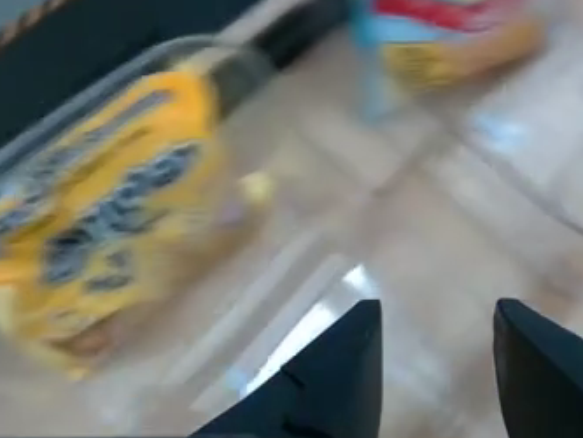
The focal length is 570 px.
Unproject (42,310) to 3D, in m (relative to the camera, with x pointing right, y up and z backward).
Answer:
(-0.097, -0.037, -0.242)

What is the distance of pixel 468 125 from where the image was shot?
34.2 cm

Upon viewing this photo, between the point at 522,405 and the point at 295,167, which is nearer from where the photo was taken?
the point at 522,405

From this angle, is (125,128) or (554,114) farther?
(554,114)

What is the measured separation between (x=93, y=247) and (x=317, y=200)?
0.134 meters

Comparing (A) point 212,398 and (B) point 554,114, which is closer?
(A) point 212,398

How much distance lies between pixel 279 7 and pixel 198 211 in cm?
15.1

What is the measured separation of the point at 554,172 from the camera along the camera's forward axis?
328 millimetres

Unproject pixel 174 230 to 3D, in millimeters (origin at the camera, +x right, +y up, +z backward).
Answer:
(-49, -5, -258)

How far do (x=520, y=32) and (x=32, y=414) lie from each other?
337 millimetres

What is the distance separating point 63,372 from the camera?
1.003 feet

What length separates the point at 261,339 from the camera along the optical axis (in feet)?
1.003

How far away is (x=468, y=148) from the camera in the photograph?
33.7 cm

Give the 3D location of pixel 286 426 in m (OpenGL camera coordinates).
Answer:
(0.000, -0.022, -0.061)

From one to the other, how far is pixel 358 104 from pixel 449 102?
0.058 meters

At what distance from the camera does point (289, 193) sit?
0.333 metres

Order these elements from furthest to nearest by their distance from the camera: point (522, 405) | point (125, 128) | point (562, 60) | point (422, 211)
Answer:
1. point (562, 60)
2. point (422, 211)
3. point (125, 128)
4. point (522, 405)

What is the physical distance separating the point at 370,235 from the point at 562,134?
0.464ft

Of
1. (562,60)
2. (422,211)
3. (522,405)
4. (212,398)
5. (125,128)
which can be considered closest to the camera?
(522,405)

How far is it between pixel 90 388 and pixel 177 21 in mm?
214

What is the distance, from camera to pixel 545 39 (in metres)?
0.360

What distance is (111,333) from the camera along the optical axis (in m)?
0.278

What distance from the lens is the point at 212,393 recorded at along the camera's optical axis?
0.298 metres
